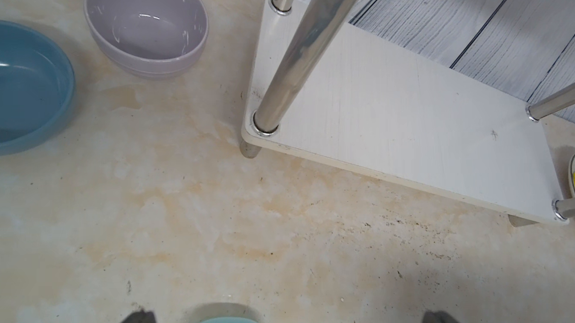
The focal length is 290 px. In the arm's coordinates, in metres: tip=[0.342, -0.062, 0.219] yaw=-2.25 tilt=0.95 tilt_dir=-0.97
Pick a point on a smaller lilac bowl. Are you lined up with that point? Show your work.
Smaller lilac bowl: pixel (146, 17)
Spot straight below the gripper: (199, 304)
Offset right in the image ≈ -0.092 m
Offset up in the image ≈ 0.276 m
Image right, in the arm's axes = (cos(yaw), sin(yaw)) = (cos(-2.25), sin(-2.25)) = (-0.628, -0.778)
Image up, in the arm's axes = (-sin(yaw), cos(yaw)) = (0.778, -0.628)
Move = offset right · image right + offset up · image up = -0.092 · (-0.628, -0.778) + 0.276 · (0.778, -0.628) = (0.273, -0.102) m
New position = tip + move = (0.342, -0.062) + (0.273, -0.102) = (0.615, -0.164) m
Distance to move = √(0.273² + (-0.102)²) = 0.291 m
Lined up (within 0.02 m)? 0.291 ≥ 0.02, so no
